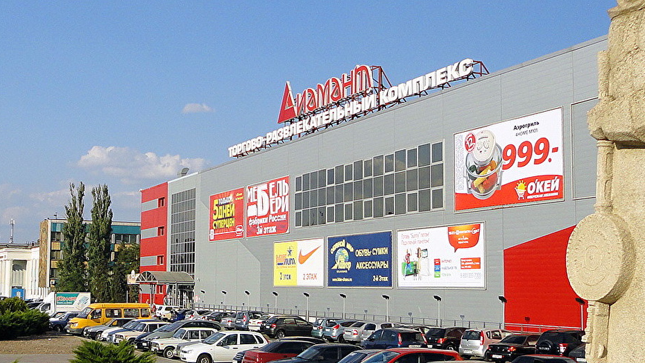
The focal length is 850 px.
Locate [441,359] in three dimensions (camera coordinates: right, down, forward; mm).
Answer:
(2866, 4397, 21436)

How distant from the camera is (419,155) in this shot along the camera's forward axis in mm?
51908

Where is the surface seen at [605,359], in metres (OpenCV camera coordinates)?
(2.40, 1.54, 7.73)

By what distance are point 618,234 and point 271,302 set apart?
6016 cm

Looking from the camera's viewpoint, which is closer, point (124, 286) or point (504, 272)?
point (504, 272)

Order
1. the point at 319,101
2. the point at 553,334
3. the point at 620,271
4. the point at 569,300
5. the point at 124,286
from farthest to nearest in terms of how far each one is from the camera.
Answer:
1. the point at 124,286
2. the point at 319,101
3. the point at 569,300
4. the point at 553,334
5. the point at 620,271

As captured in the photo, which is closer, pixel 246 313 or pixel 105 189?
pixel 246 313

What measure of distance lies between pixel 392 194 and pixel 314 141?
10483 mm

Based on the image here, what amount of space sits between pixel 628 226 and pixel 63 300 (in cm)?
6469

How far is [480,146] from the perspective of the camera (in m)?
46.9

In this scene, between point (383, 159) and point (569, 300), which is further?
point (383, 159)

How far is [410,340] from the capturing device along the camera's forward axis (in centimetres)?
3033

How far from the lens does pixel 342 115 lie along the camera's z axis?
195 feet

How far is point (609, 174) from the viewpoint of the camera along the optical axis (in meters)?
8.05

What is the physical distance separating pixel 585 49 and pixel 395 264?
17.9 meters

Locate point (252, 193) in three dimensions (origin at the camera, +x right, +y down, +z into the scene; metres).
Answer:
(-5.96, 1.00, 70.47)

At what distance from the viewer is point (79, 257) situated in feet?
237

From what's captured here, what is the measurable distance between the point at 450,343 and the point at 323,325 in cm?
1158

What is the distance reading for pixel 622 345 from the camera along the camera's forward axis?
7.52 metres

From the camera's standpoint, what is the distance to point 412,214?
52.0m

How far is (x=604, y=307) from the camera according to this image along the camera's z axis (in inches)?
305

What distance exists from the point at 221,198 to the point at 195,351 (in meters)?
47.0

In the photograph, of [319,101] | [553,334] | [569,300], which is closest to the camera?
[553,334]
